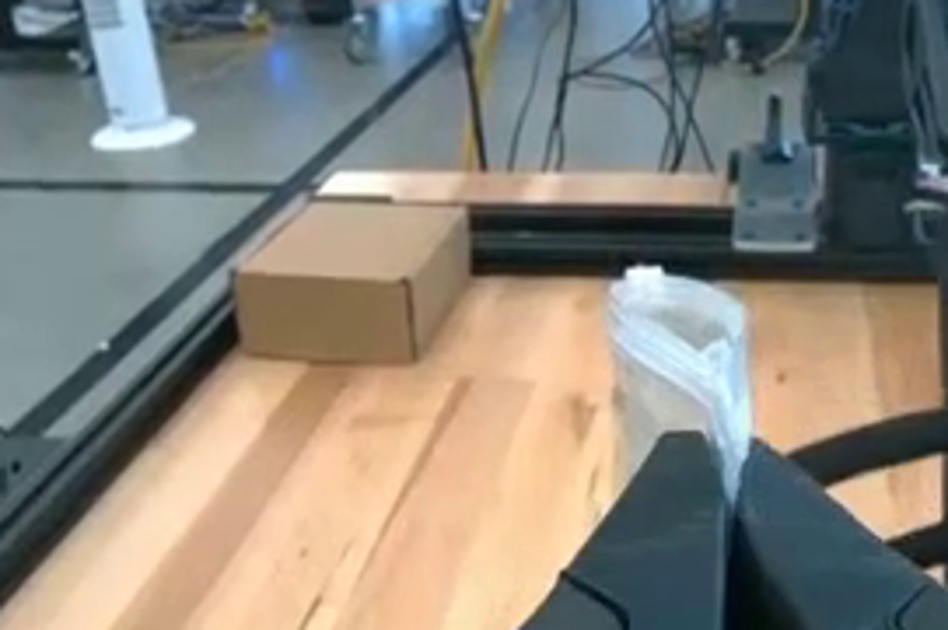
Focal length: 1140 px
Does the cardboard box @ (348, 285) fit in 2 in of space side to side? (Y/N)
N
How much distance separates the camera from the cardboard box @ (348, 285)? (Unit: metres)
I'd estimate 0.609 m.
